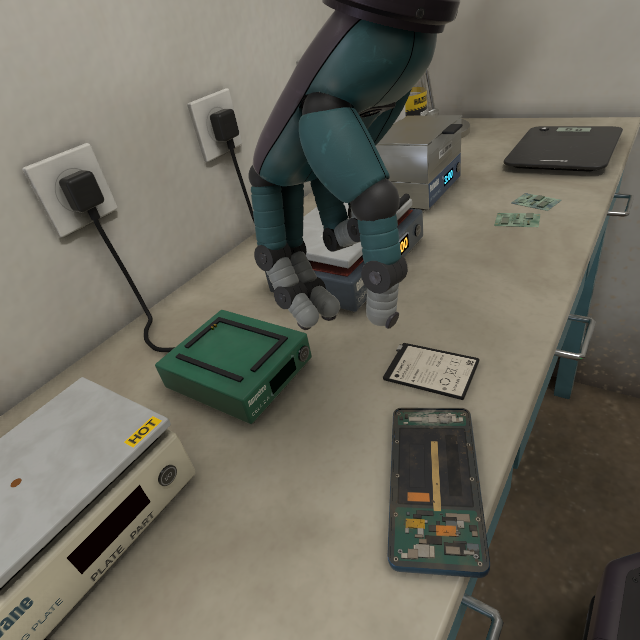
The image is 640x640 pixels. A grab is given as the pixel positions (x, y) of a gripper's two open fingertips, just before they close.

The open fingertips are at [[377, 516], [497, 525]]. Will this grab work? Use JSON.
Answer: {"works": true}

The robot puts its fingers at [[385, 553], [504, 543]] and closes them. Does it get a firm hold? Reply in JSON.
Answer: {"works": false, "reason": "off_balance"}

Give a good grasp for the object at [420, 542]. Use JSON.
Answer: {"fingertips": [[379, 479], [492, 484]]}

